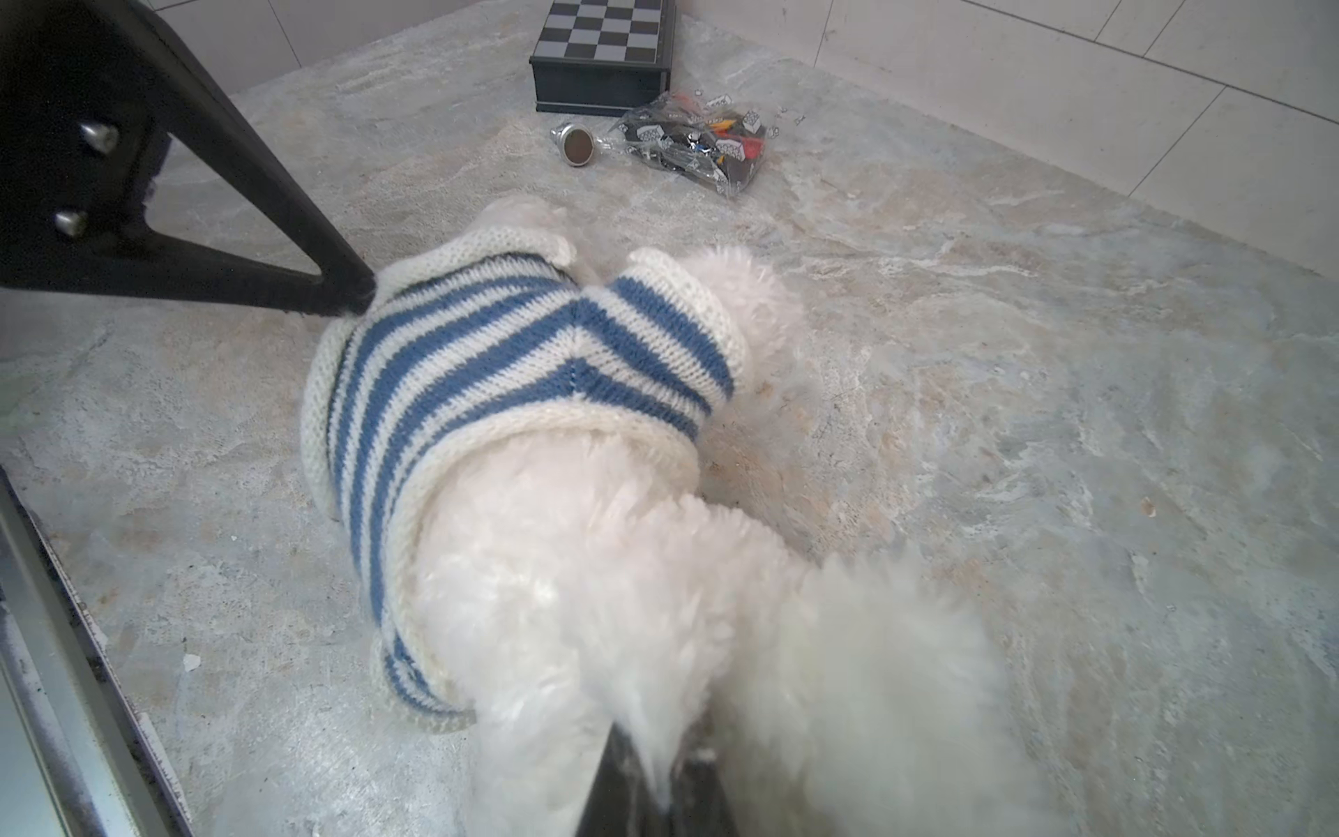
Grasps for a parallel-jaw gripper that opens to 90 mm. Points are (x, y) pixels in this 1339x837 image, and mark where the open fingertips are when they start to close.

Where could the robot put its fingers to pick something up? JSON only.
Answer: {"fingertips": [[539, 130], [595, 169]]}

